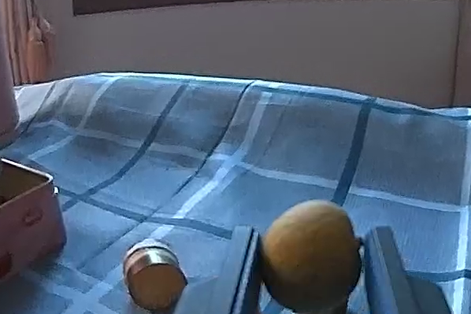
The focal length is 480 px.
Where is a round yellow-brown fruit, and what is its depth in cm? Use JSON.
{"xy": [311, 260], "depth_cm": 10.7}
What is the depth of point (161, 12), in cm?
137.1
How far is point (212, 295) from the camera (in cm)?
9.0
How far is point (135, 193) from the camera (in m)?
0.39
